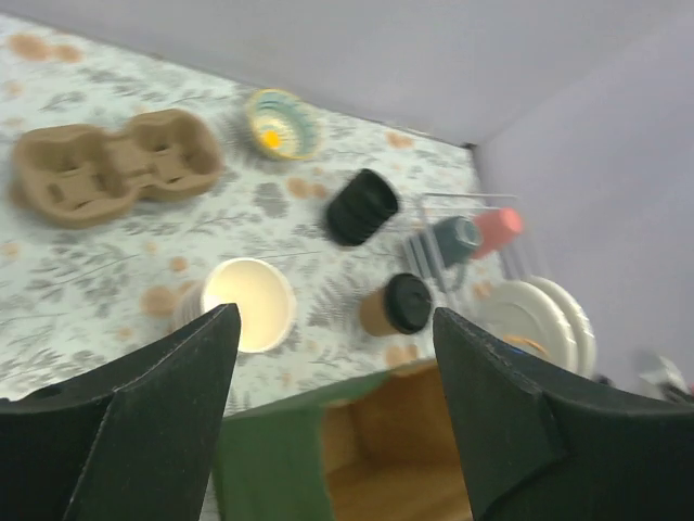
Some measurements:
Question: Point column 348, row 357 and point column 667, row 38: which of them is farther from the lens?
Answer: My answer is point column 667, row 38.

Question: i need the depth for point column 168, row 288
Answer: It's about 51.7 centimetres away.

Question: Based on this photo, what's the distance between point column 210, row 73 and point column 326, row 103?
Answer: About 22.2 centimetres, straight-line.

Question: How far does point column 326, row 103 lie from the point of view of this shot?
Answer: It's about 79.6 centimetres away.

Question: Tell me how far into the scene point column 210, row 73 sits, measured from the camera.
Answer: 66.6 centimetres.

Question: how far away is point column 490, row 32 from the camera in this shot
Answer: Looks like 71.7 centimetres.

